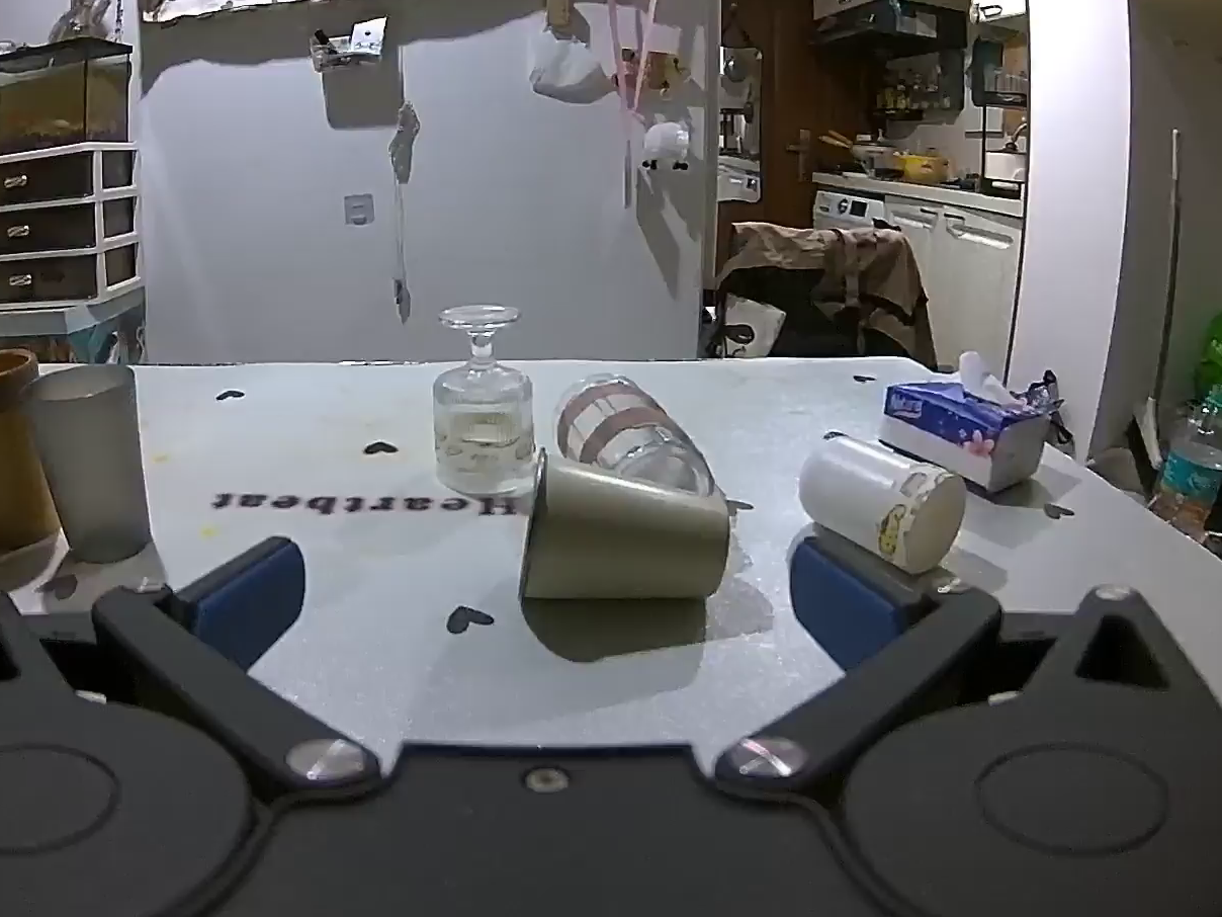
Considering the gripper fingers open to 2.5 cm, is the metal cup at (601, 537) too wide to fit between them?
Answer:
yes
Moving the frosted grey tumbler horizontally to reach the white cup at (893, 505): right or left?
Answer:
right
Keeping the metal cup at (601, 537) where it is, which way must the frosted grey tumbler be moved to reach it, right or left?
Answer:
right
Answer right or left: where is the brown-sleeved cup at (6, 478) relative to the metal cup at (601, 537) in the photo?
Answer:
left
